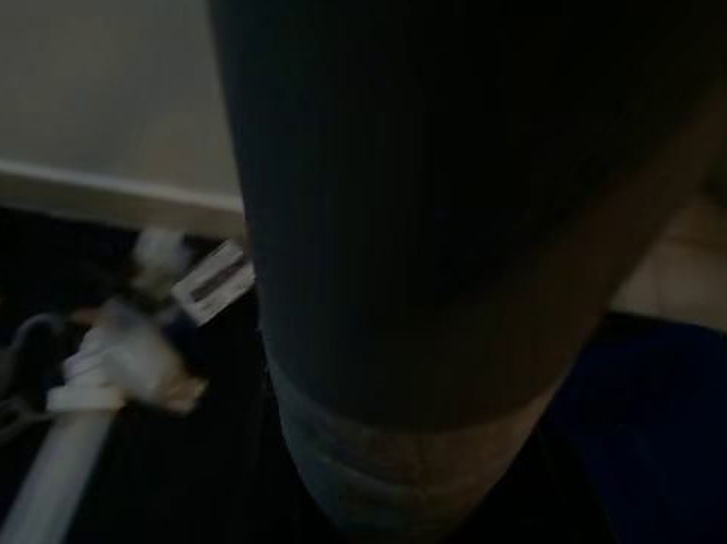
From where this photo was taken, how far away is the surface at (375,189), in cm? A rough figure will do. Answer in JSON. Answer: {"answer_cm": 4}
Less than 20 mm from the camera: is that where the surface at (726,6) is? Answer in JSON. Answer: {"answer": false}
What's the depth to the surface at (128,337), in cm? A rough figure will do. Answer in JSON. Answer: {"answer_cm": 71}
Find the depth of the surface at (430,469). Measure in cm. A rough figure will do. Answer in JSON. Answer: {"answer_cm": 6}
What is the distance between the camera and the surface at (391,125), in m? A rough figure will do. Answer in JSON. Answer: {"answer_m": 0.04}
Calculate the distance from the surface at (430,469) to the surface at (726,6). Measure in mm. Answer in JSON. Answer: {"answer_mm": 45}
